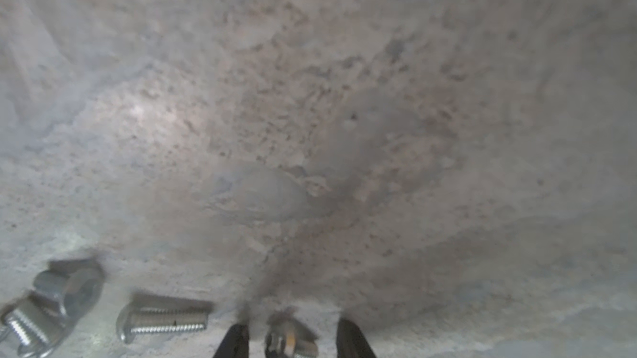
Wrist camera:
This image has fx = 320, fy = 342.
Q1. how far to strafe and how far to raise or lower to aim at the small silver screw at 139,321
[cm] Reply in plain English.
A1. In its own frame, the gripper should go toward the small silver screw at 139,321 by 4.3 cm left and 0.9 cm up.

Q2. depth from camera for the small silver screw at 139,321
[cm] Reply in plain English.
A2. The range from the camera to the small silver screw at 139,321 is 9.0 cm.

